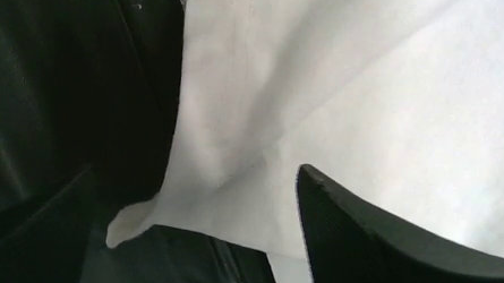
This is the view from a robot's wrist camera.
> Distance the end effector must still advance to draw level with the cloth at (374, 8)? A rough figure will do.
0.05 m.
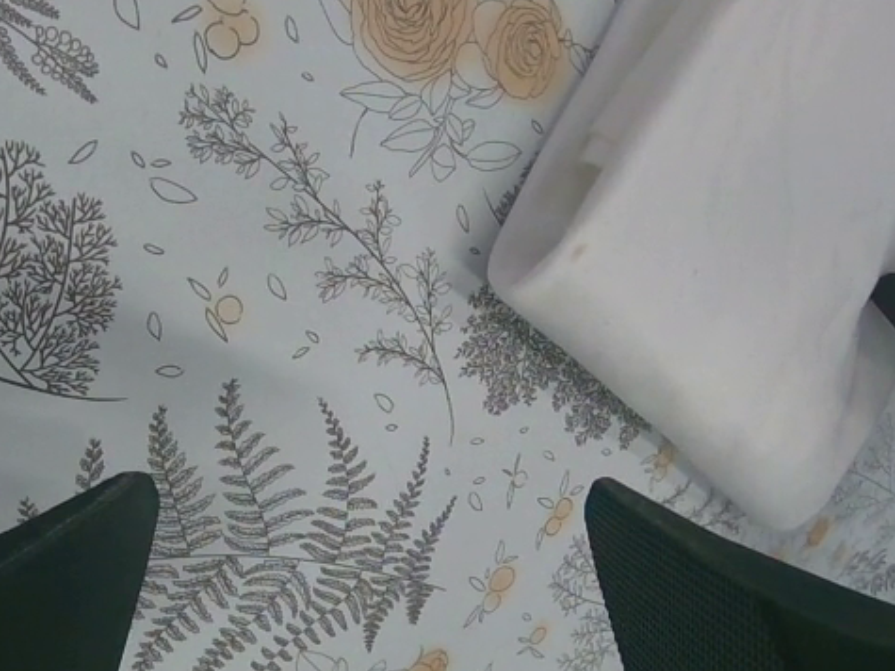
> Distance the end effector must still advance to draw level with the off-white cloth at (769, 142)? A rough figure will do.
0.14 m.
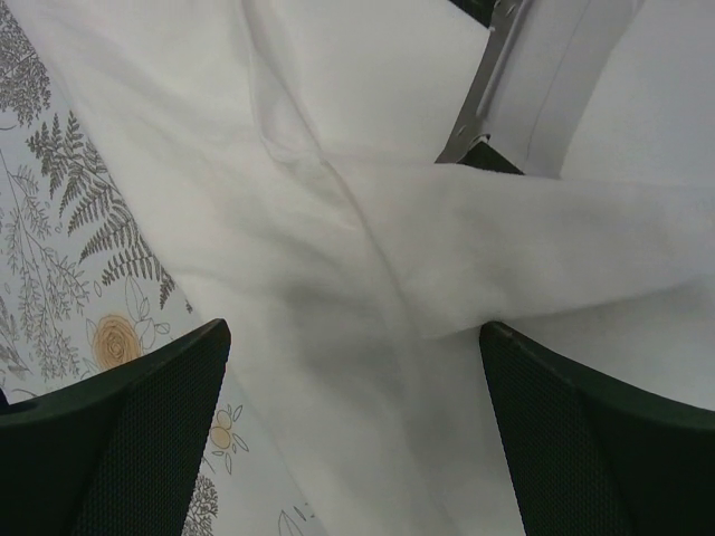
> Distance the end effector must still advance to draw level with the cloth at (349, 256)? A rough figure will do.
0.03 m.
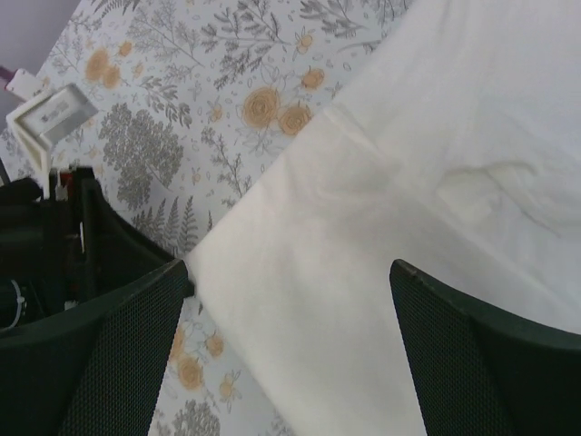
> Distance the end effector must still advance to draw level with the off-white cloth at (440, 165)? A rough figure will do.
0.11 m.
